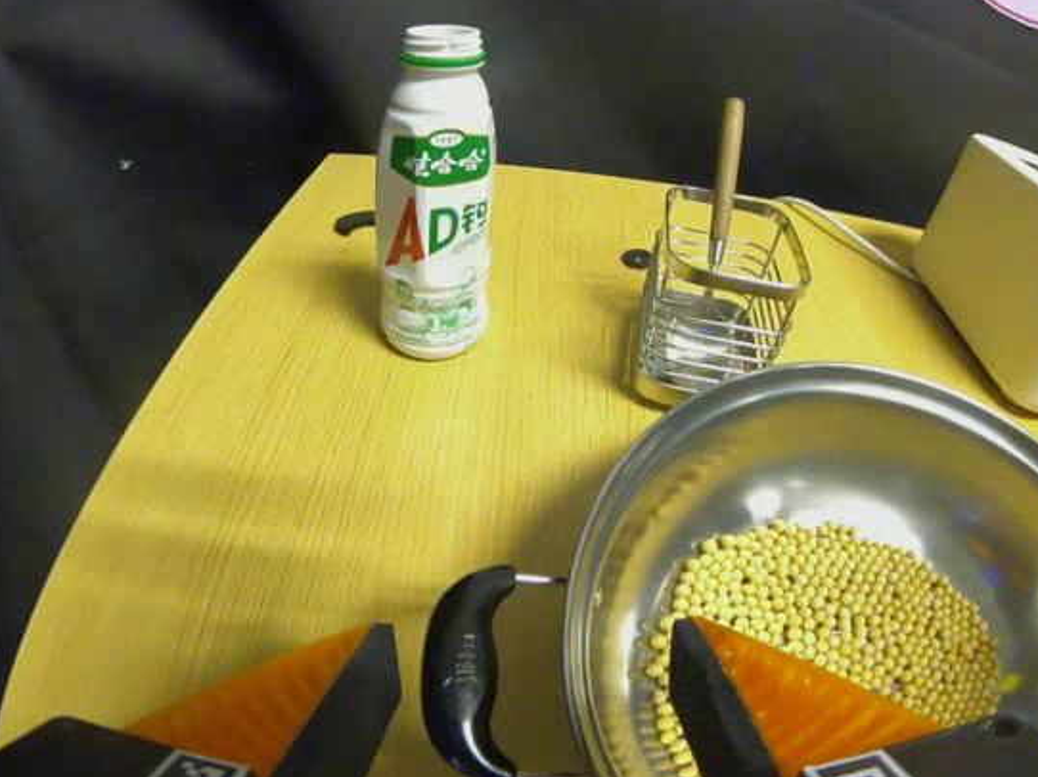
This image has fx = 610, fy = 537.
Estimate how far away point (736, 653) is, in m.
0.12
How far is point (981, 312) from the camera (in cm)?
39.6
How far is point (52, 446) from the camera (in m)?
0.56
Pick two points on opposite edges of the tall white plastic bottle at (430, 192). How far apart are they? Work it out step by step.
Real size ≈ 5.3 cm
Opposite edges: (378, 192), (491, 192)
Size in pixels = 491 - 378 = 113 px
